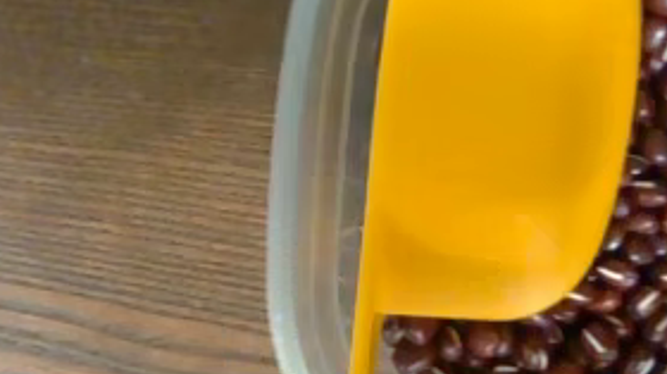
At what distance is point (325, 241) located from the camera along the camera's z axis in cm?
12.4

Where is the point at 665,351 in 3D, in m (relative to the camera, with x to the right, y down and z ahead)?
(0.066, 0.033, 0.151)

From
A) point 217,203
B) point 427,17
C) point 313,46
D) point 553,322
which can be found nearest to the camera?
point 427,17

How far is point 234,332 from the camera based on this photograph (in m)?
0.201

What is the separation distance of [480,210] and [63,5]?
0.505 ft

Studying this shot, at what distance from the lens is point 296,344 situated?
4.73 inches

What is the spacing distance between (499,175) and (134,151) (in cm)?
13.2

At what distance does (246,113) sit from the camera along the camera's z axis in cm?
20.0

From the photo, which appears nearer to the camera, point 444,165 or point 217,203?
point 444,165

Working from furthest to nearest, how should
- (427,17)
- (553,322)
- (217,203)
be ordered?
(217,203) > (553,322) > (427,17)

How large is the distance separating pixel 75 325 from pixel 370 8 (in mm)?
132

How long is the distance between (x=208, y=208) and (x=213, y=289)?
0.83 inches

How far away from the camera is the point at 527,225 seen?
0.324 feet

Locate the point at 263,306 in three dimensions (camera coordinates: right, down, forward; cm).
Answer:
(-1.8, 3.0, 19.9)

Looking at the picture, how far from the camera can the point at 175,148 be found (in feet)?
0.670

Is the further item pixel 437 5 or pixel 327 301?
pixel 327 301

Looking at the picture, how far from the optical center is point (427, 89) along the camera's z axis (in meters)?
0.095

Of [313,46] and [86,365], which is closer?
[313,46]

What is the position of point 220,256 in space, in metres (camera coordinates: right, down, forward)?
(-0.029, 0.018, 0.202)

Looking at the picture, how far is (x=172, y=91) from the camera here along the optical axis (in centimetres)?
20.4

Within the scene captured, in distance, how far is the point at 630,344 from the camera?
0.487ft

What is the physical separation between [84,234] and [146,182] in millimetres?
23

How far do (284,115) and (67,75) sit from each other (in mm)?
110
